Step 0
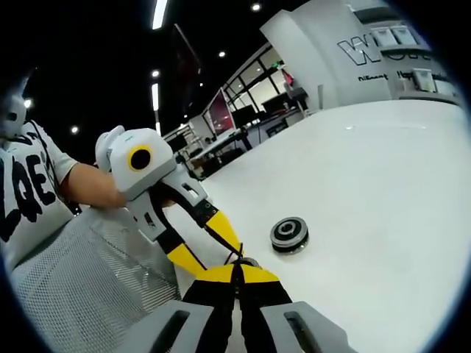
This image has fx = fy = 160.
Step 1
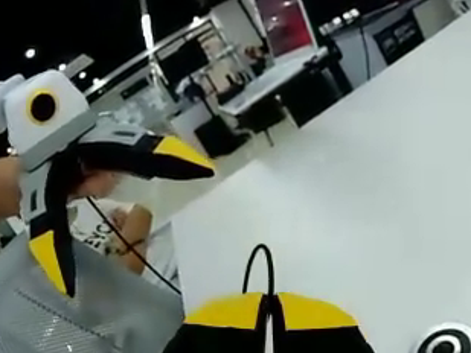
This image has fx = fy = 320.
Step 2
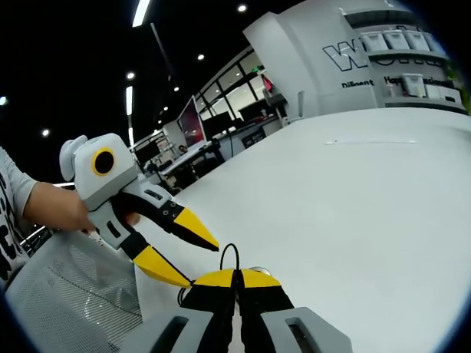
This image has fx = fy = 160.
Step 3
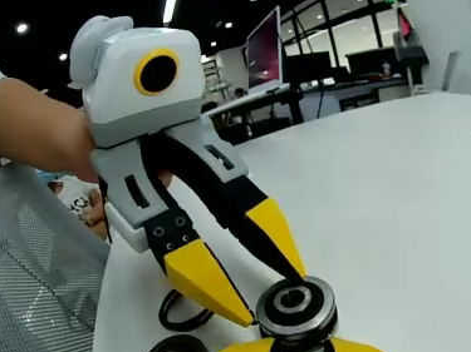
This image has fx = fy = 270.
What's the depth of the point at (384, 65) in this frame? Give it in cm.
Approximately 213 centimetres.
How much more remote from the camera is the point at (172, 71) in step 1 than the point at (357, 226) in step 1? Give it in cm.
Approximately 281 centimetres.
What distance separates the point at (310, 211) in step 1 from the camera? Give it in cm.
Approximately 37 centimetres.
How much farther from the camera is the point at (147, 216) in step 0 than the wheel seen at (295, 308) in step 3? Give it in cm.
3 centimetres.
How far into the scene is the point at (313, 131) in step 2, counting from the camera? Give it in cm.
Approximately 63 centimetres.
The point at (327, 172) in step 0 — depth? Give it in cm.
Approximately 25 centimetres.
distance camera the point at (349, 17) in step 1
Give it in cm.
Approximately 219 centimetres.
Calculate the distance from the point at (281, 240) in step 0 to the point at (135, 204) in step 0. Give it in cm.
Approximately 17 centimetres.
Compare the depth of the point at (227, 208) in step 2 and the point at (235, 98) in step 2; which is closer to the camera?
The point at (227, 208) in step 2.
